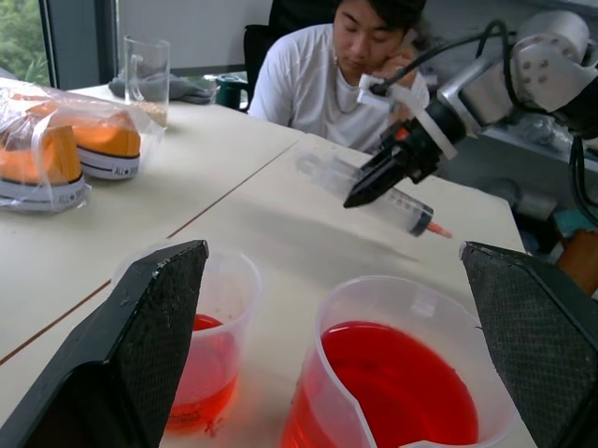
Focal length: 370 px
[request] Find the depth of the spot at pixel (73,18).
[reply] That's 99.1 cm.
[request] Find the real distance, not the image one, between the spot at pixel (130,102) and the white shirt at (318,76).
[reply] Roughly 50.8 cm.
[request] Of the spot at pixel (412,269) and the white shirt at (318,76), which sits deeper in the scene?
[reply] The white shirt at (318,76) is deeper.
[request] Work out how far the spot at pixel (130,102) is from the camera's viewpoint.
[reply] 55.1 cm or so.
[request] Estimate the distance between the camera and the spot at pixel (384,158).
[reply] 37.6 cm from the camera.
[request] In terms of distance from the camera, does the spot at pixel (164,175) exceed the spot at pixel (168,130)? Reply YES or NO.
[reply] NO.
